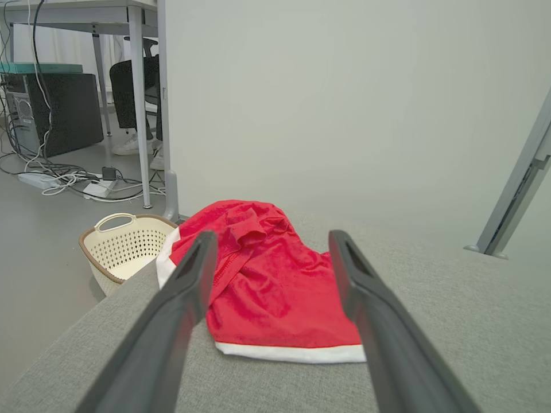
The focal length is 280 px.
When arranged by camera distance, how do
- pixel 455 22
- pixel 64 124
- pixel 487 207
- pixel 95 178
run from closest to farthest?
1. pixel 455 22
2. pixel 487 207
3. pixel 95 178
4. pixel 64 124

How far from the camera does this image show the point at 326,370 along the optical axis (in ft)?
0.730

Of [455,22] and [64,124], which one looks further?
[64,124]

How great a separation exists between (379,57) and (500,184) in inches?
16.64

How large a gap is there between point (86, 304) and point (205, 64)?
2.432ft

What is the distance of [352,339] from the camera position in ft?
0.791

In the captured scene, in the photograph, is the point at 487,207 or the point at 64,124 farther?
the point at 64,124

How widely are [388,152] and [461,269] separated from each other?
42.1 cm

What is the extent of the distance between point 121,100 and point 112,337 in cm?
144.8

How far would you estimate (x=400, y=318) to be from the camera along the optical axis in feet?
0.216

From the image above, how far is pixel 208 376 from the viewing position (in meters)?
0.215

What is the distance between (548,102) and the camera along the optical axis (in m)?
0.584

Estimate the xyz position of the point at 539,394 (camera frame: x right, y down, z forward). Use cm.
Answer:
(21.5, 15.3, 20.9)

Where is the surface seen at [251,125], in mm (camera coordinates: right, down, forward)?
(-70, -236, 841)

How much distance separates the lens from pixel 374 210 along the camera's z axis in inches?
31.54

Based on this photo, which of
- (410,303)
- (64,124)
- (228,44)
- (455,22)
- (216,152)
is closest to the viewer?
(410,303)

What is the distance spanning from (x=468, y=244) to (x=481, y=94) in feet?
1.237

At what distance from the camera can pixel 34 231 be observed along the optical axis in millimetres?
1015

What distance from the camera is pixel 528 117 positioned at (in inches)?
23.81

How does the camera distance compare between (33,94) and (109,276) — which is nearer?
(109,276)

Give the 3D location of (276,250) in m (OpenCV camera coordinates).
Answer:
(0.001, 0.050, 0.318)

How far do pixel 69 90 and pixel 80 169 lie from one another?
526 millimetres

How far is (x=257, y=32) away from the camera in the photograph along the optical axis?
2.432 ft
